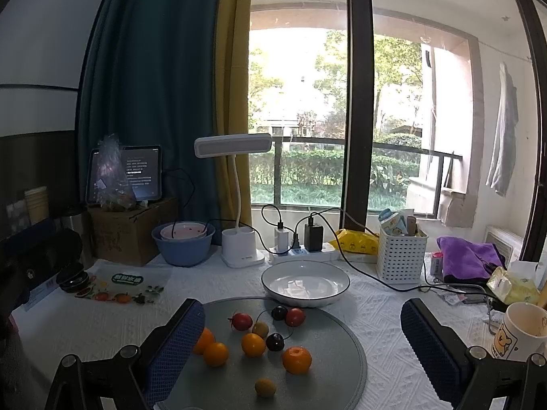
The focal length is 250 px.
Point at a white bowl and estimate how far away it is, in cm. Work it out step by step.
Location: (298, 282)
Edge pixels: (261, 281), (349, 286)
Size in the image = √((349 - 261)² + (286 - 281)²) = 88 px
Physical size ≈ 17.3 cm
Depth = focal length × physical size / size in the image = 250 × 17.3 / 88 = 49.1 cm
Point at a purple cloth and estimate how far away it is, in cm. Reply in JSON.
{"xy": [465, 258], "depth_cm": 51.7}
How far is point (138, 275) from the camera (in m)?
0.48
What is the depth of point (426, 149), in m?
1.95
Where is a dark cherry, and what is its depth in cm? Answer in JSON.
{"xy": [275, 340], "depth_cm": 32.3}
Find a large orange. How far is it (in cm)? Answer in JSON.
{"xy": [296, 358], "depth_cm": 28.0}
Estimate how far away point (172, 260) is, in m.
0.53
